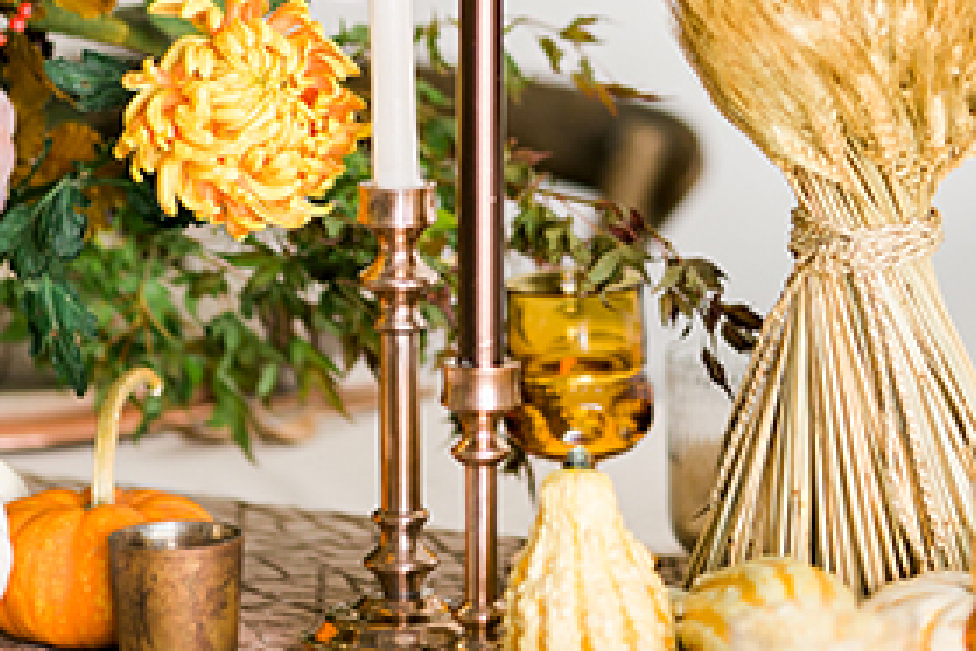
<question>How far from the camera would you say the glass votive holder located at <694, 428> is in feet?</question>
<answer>About 4.8 feet.</answer>
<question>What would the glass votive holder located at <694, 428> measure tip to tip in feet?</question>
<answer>About 0.3 feet.</answer>
